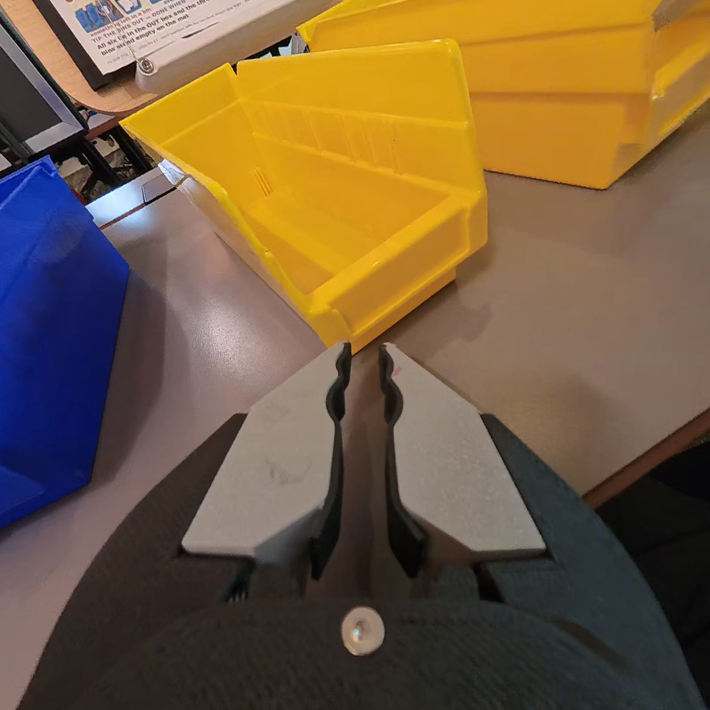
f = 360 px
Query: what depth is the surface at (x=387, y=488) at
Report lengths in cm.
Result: Approx. 7.7 centimetres
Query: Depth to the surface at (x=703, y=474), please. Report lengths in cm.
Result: Approx. 29.0 centimetres
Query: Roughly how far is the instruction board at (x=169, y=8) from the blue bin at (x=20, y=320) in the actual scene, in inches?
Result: Approx. 13.3 inches
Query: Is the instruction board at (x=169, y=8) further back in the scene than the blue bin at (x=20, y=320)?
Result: Yes
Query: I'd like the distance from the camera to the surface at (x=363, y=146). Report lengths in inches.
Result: Approx. 8.5 inches
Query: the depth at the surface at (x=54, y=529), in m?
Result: Approx. 0.187 metres
